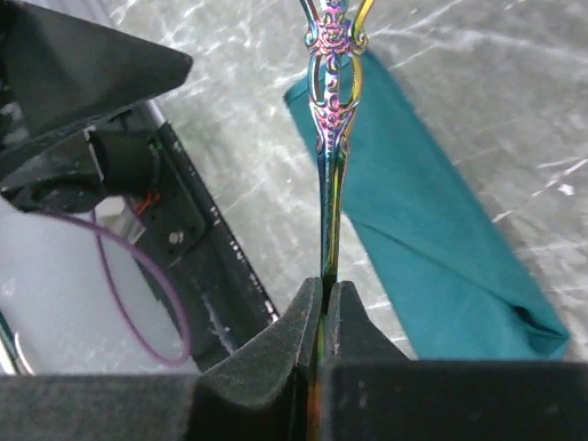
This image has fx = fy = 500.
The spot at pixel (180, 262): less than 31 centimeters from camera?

No

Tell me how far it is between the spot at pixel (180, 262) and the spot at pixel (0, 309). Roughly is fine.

It comes to 37 centimeters.

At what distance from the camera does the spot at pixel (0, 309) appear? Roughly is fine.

About 72 centimeters from the camera.

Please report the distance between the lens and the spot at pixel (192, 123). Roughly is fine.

Somewhere near 49 centimeters.

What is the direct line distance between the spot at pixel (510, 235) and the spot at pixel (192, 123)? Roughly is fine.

It's about 31 centimeters.

